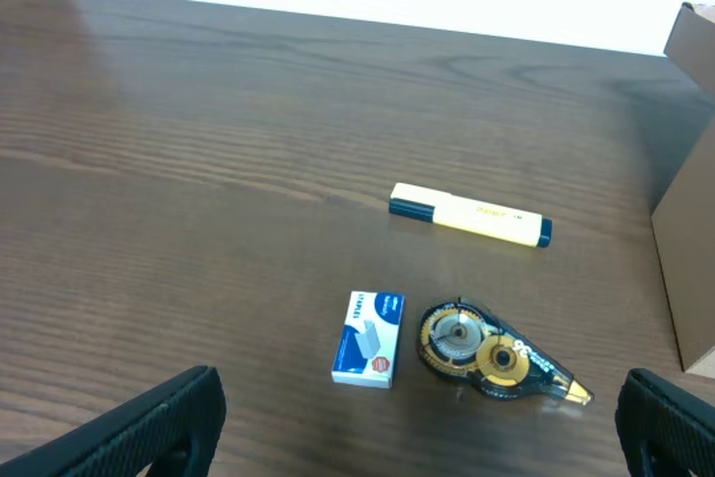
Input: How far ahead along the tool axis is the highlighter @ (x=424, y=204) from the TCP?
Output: around 217 millimetres
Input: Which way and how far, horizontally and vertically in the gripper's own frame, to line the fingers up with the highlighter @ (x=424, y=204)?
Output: 5 millimetres right / 41 millimetres down
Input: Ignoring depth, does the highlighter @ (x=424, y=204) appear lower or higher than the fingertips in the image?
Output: higher
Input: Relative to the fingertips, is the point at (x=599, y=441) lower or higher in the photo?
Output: lower
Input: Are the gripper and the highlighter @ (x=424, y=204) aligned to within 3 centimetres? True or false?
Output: false
